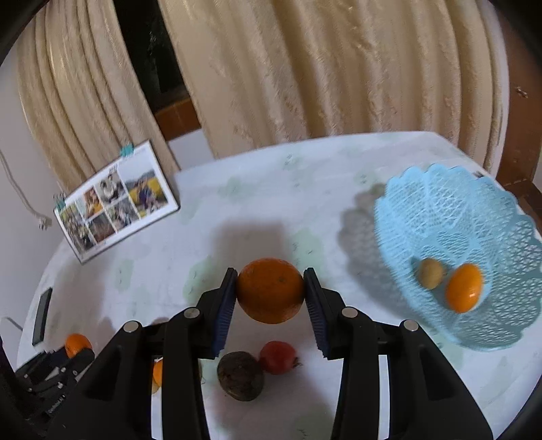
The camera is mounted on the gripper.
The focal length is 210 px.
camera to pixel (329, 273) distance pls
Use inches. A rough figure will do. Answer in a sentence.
The distance from the camera to pixel (329, 273) is 8 inches.
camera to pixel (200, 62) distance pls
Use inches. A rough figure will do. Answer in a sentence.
The distance from the camera to pixel (200, 62) is 17 inches.
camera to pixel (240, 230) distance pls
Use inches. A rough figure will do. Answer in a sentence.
The distance from the camera to pixel (240, 230) is 11 inches.
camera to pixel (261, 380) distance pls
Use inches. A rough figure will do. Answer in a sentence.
The distance from the camera to pixel (261, 380) is 5 inches.
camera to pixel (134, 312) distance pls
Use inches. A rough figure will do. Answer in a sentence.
The distance from the camera to pixel (134, 312) is 8 inches.
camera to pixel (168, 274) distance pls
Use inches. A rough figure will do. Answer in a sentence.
The distance from the camera to pixel (168, 274) is 10 inches.
